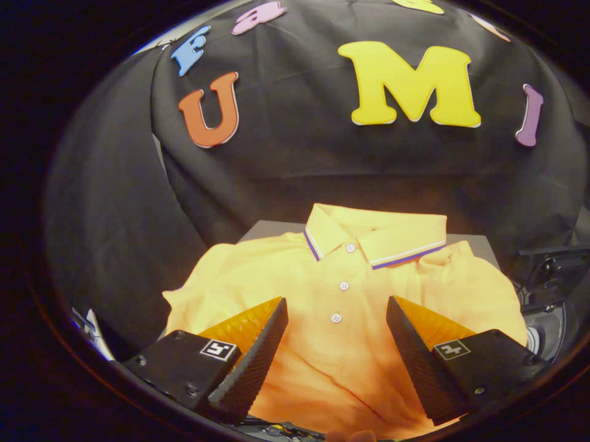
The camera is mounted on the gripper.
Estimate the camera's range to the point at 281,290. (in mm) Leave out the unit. 185
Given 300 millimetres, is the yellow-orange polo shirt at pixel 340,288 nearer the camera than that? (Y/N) Y
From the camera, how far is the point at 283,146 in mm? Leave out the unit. 584
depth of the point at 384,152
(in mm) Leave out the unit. 479
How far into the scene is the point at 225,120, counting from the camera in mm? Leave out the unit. 594
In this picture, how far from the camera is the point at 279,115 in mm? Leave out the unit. 516
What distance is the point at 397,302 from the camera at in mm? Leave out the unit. 115
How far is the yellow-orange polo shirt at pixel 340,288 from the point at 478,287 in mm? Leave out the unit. 134
